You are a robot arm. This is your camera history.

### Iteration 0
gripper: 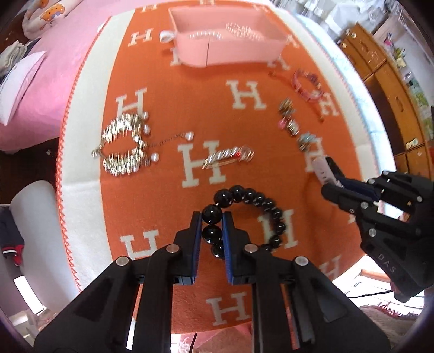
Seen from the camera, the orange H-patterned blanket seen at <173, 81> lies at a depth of 19.8 cm.
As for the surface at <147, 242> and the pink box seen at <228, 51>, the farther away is the pink box seen at <228, 51>.
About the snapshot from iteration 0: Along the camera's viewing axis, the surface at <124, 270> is 5.5 cm out.

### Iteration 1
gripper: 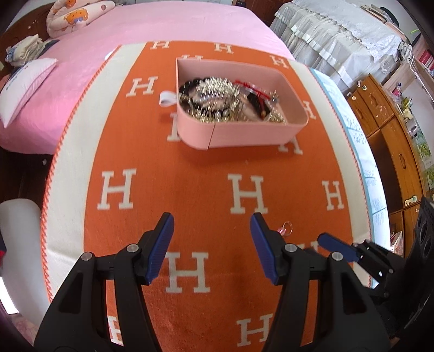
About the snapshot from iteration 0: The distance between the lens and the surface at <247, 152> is 18.5 cm.
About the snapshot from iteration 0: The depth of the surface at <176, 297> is 14.5 cm.
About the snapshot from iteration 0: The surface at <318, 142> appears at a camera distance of 20.1 cm.
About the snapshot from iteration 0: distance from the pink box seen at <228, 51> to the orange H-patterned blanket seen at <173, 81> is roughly 8.5 cm
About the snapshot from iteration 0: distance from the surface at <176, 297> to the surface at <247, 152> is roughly 18.5 cm
